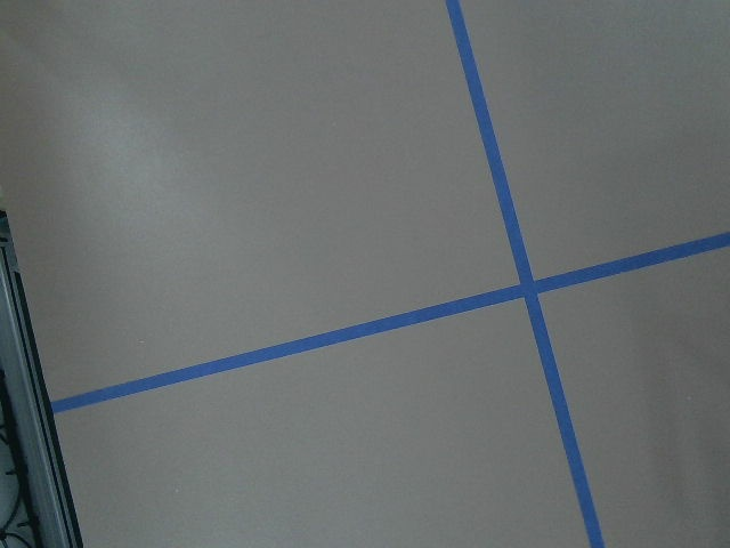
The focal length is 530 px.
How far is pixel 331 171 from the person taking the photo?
417 millimetres

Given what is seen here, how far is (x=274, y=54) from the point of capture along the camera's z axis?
423 mm

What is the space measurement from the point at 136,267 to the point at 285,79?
0.193m

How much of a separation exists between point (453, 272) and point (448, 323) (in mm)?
39

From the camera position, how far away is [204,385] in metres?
0.422

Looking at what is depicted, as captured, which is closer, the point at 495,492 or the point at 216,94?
the point at 495,492

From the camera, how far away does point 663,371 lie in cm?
39.0

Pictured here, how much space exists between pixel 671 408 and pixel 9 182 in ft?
1.815

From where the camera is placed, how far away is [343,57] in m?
0.418

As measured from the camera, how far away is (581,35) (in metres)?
0.401

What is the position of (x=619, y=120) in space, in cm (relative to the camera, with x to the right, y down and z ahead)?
(19.0, -11.7, 39.7)

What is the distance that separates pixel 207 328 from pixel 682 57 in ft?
1.370

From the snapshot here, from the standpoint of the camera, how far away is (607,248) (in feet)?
1.298

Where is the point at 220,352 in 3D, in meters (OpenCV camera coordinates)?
(-0.115, 0.060, 0.422)

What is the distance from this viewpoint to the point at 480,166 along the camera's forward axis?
15.98 inches

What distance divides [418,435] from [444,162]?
210mm

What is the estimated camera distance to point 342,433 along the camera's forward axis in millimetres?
411

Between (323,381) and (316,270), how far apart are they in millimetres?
87

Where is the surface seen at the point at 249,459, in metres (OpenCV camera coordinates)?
(-0.092, 0.143, 0.418)
